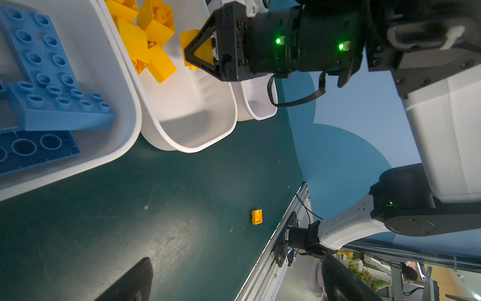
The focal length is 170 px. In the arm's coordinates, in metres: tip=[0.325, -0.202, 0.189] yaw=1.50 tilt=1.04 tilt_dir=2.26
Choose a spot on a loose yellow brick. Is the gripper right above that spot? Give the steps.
Loose yellow brick: pixel (256, 216)
Going straight down, the gripper lands at: (120, 225)
Gap right in the image ≈ 0.294 m
Gap up in the image ≈ -0.019 m, ignoring height (the point only appears above the landing spot because of the viewpoint)
Image right, in the arm's axes = (cos(yaw), sin(yaw)) = (cos(1.50), sin(1.50)) = (0.071, 0.997)
Image up, in the arm's axes = (-sin(yaw), cos(yaw)) = (-0.997, 0.071)
Move = gap right × image right + gap up × image up = 0.294 × (0.071, 0.997) + (-0.019) × (-0.997, 0.071) = (0.040, 0.292) m
New position = tip + move = (0.325, -0.202) + (0.040, 0.292) = (0.365, 0.090) m
Distance to move = √(0.040² + 0.292²) = 0.295 m
Lined up (within 0.02 m)? 0.295 ≥ 0.02, so no
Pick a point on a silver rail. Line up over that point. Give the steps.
Silver rail: pixel (272, 247)
Going straight down, the gripper lands at: (120, 225)
Gap right in the image ≈ 0.394 m
Gap up in the image ≈ -0.109 m
Image right, in the arm's axes = (cos(yaw), sin(yaw)) = (cos(1.50), sin(1.50)) = (0.071, 0.997)
Image up, in the arm's axes = (-sin(yaw), cos(yaw)) = (-0.997, 0.071)
Move = gap right × image right + gap up × image up = 0.394 × (0.071, 0.997) + (-0.109) × (-0.997, 0.071) = (0.137, 0.385) m
New position = tip + move = (0.325, -0.202) + (0.137, 0.385) = (0.462, 0.183) m
Distance to move = √(0.137² + 0.385²) = 0.409 m
Lined up already (within 0.02 m)? 0.409 ≥ 0.02, so no
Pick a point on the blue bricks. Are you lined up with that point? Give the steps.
Blue bricks: pixel (52, 78)
Going straight down, the gripper lands at: (120, 225)
Gap right in the image ≈ -0.075 m
Gap up in the image ≈ 0.132 m
Image right, in the arm's axes = (cos(yaw), sin(yaw)) = (cos(1.50), sin(1.50)) = (0.071, 0.997)
Image up, in the arm's axes = (-sin(yaw), cos(yaw)) = (-0.997, 0.071)
Move = gap right × image right + gap up × image up = -0.075 × (0.071, 0.997) + 0.132 × (-0.997, 0.071) = (-0.137, -0.065) m
New position = tip + move = (0.325, -0.202) + (-0.137, -0.065) = (0.188, -0.267) m
Distance to move = √((-0.137)² + (-0.065)²) = 0.152 m
Lined up (within 0.02 m)? 0.152 ≥ 0.02, so no
